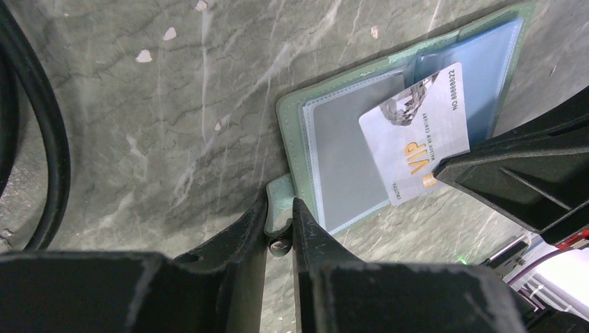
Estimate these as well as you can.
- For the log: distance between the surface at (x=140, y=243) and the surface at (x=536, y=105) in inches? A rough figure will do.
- 12 inches
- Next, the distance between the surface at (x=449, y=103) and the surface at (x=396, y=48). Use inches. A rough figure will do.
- 2 inches
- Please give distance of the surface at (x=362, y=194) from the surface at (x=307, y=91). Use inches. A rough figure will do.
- 3 inches
